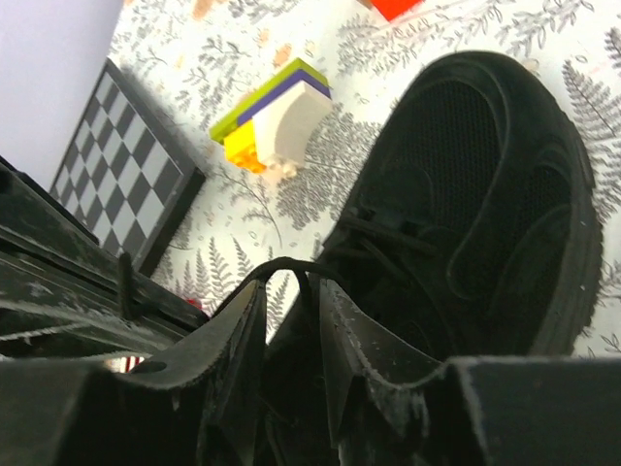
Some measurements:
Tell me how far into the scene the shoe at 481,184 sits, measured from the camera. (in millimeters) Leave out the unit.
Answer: 153
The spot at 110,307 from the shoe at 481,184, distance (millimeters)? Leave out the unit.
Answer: 133
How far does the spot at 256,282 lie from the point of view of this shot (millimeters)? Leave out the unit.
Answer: 139
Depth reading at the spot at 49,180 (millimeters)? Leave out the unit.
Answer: 660
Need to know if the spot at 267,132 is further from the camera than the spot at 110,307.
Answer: yes
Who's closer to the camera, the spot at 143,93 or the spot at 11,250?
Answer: spot at 11,250
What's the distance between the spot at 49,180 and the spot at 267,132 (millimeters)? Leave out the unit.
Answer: 545
